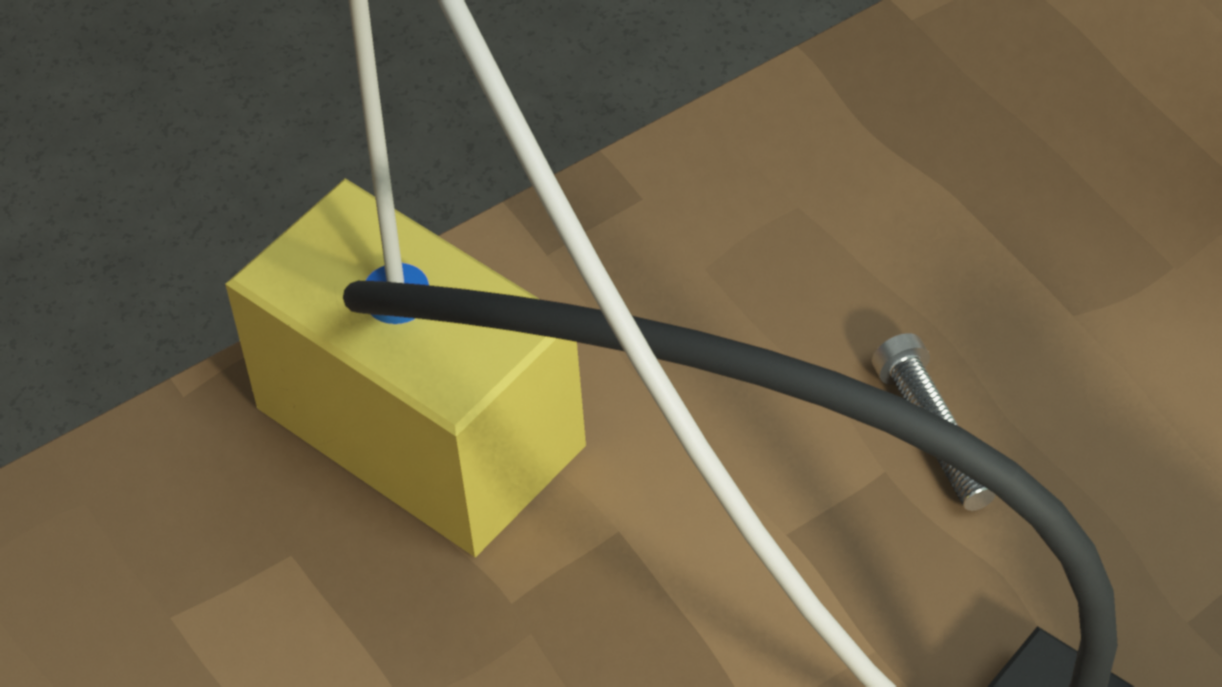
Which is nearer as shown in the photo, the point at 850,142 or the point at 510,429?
the point at 510,429

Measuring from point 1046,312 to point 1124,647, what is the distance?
0.447 ft

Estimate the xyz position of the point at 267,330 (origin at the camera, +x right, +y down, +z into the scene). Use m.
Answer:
(-0.111, -0.004, 0.837)

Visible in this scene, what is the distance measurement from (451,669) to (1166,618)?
228 mm

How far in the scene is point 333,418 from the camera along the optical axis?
849 millimetres

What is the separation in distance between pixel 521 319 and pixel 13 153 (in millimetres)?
1560

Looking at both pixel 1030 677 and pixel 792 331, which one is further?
pixel 792 331

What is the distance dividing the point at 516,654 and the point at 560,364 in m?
0.094

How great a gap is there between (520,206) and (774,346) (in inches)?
4.43

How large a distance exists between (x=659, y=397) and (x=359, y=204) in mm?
265

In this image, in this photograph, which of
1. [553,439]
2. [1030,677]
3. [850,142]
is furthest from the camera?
[850,142]

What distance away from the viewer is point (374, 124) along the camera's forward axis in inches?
30.81

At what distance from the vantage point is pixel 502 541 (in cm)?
85.3

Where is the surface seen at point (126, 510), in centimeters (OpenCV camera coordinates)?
(-16.3, 5.6, 86.7)

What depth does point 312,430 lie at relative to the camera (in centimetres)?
86.8

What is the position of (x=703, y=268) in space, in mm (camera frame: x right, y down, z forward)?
(33, -27, 920)

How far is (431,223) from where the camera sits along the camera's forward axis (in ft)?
6.897

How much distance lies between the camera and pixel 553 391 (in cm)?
83.2

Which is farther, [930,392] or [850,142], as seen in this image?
[850,142]

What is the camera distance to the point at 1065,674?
784 mm

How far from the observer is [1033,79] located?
0.970 m

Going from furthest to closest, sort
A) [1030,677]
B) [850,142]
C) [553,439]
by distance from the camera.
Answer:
[850,142] → [553,439] → [1030,677]

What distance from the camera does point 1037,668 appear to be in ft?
2.579
